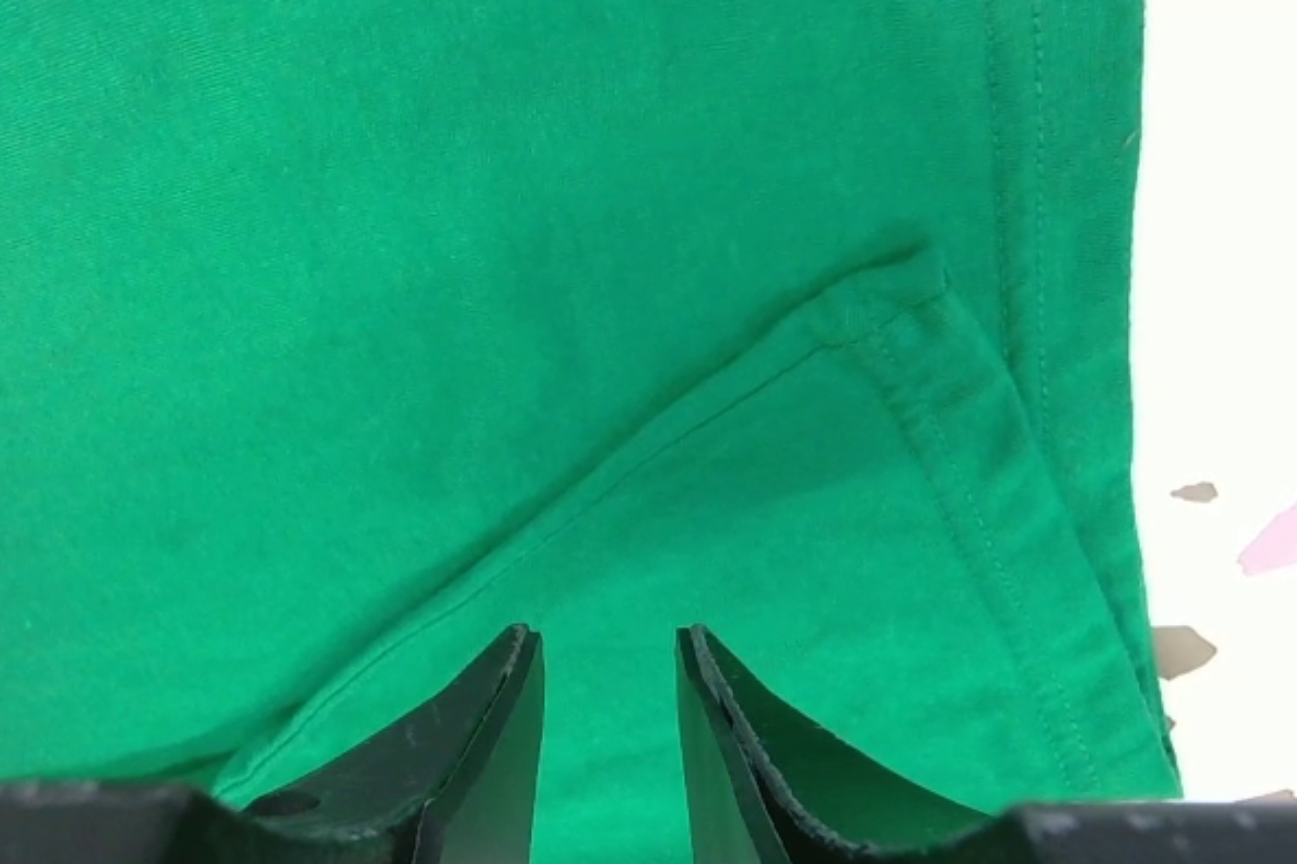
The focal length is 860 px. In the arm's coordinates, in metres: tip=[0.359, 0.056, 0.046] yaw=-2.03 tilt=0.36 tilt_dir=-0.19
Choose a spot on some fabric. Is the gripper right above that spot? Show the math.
Fabric: at (346, 337)
Where the gripper would land: (626, 536)
Gap right in the image ≈ -0.053 m
Gap up in the image ≈ 0.042 m
Image right, in the arm's axes = (cos(yaw), sin(yaw)) = (cos(-2.03), sin(-2.03)) = (-0.443, -0.896)
Image up, in the arm's axes = (-sin(yaw), cos(yaw)) = (0.896, -0.443)
Move = gap right × image right + gap up × image up = -0.053 × (-0.443, -0.896) + 0.042 × (0.896, -0.443) = (0.061, 0.029) m
New position = tip + move = (0.359, 0.056) + (0.061, 0.029) = (0.420, 0.085) m
Length of the move = √(0.061² + 0.029²) = 0.068 m
Lined up (within 0.02 m)? 0.068 ≥ 0.02, so no
